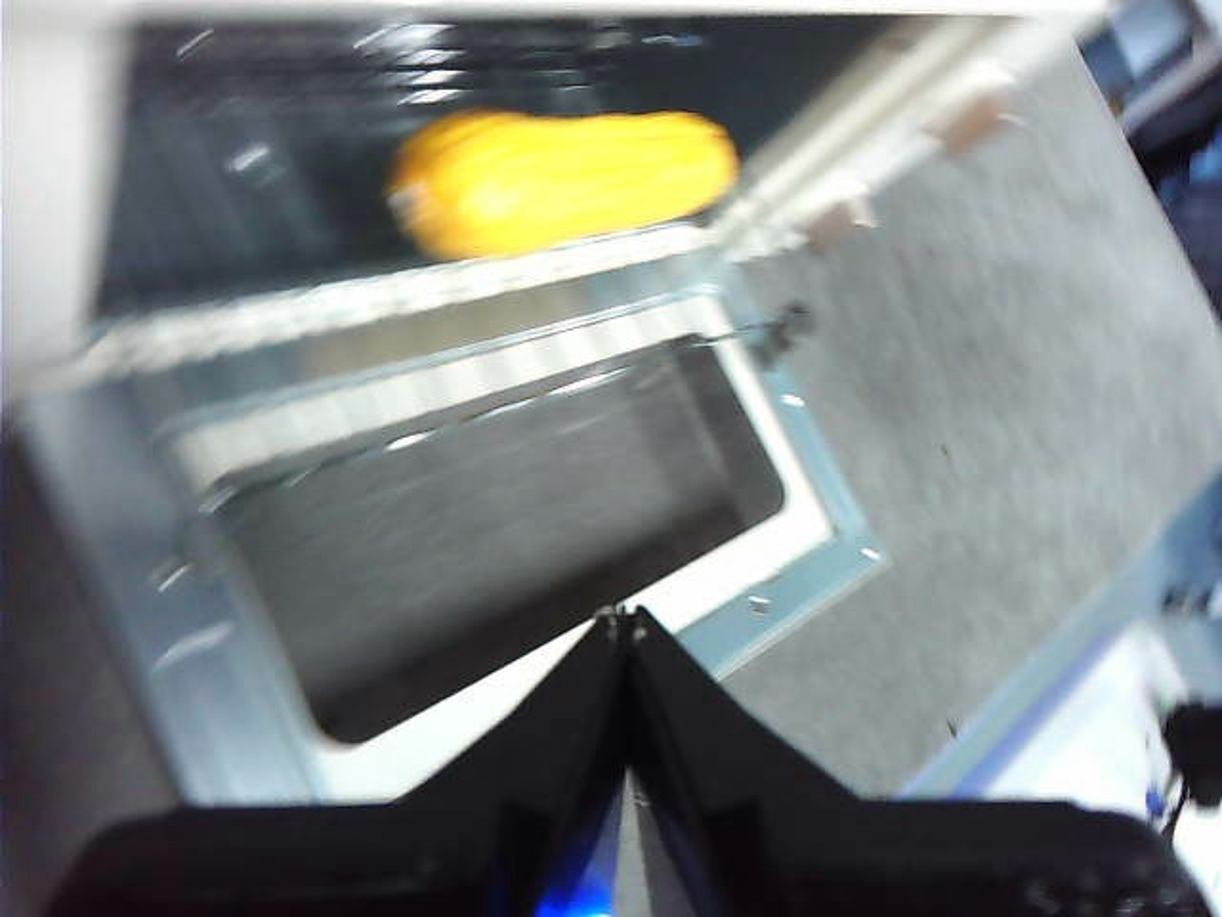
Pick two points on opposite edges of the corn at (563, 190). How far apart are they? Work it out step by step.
True size: about 4.0 cm
Edges: (563, 117), (563, 243)
Size in the image = 243 - 117 = 126 px
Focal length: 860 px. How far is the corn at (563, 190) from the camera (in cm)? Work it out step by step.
Distance = focal length * true size / size in the image = 860 * 4.0 / 126 = 27.3 cm
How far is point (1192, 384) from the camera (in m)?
0.761
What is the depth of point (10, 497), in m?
0.259
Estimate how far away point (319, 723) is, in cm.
28.6
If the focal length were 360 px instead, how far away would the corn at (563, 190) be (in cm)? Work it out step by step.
Distance = focal length * true size / size in the image = 360 * 4.0 / 126 = 11.4 cm
